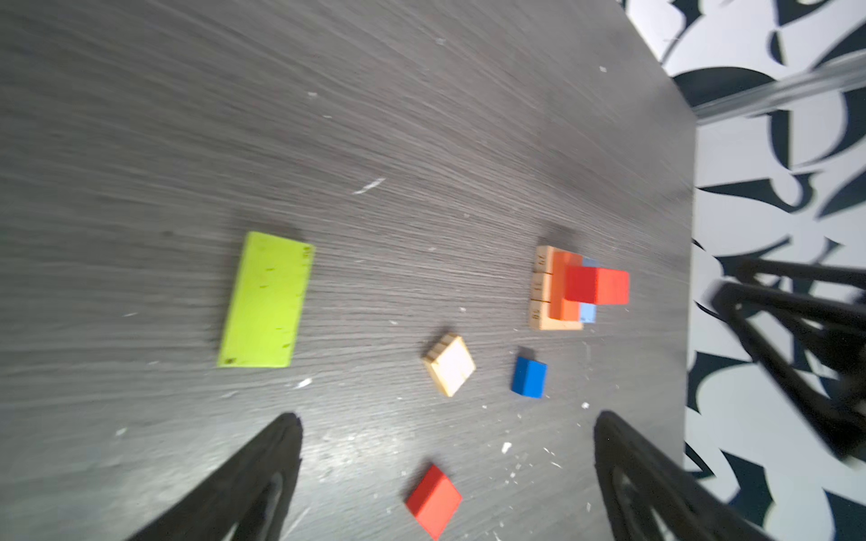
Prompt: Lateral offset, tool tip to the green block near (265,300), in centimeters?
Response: left by 8.6 cm

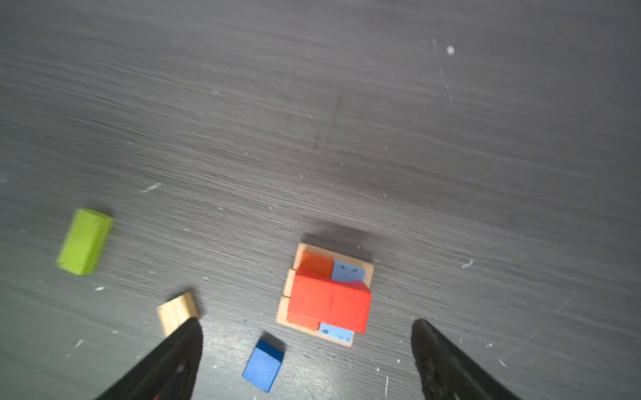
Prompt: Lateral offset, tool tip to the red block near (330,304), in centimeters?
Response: right by 1.7 cm

